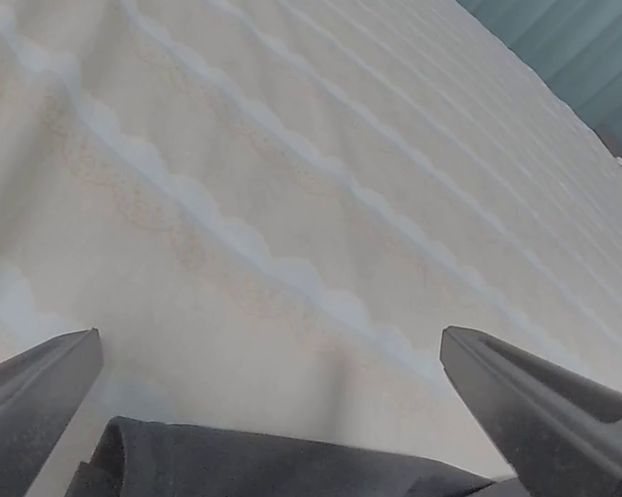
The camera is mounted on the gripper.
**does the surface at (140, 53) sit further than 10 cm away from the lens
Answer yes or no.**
yes

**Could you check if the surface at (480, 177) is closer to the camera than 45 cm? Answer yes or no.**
yes

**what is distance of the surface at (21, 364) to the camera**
roughly 6.8 cm

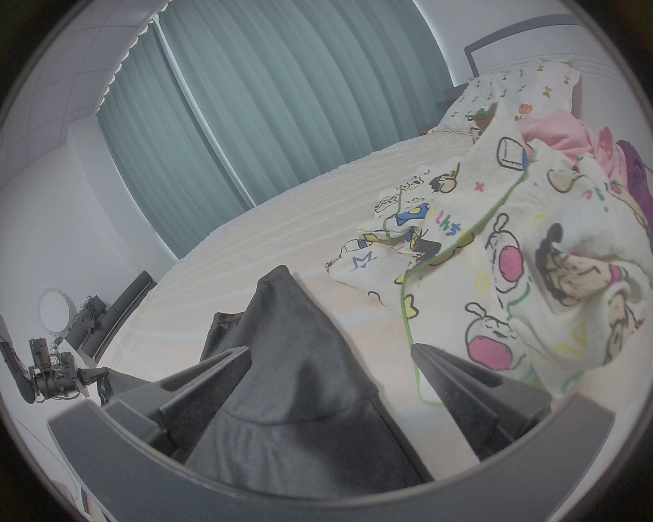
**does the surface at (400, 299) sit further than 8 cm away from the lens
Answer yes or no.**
yes

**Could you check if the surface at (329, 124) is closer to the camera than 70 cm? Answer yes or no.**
no

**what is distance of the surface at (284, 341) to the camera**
roughly 13.6 cm

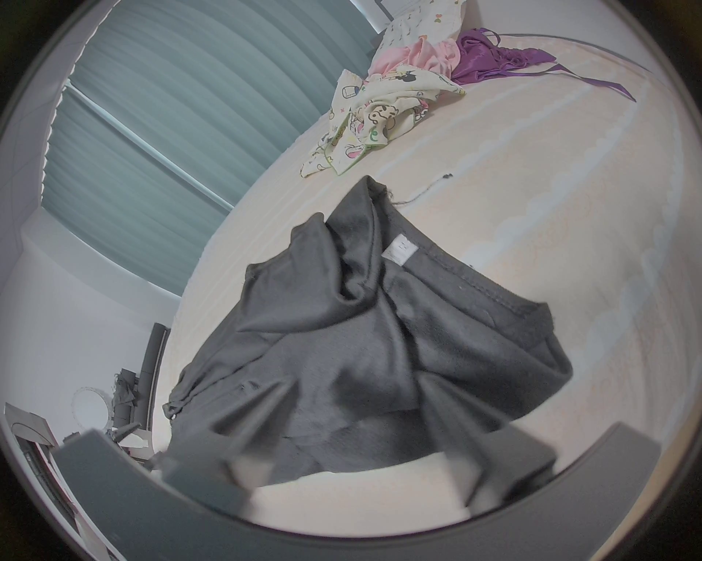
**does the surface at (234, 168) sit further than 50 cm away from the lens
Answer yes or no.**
yes

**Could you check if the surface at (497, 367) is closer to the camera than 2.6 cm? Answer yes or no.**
no

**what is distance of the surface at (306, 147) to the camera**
roughly 57.4 cm

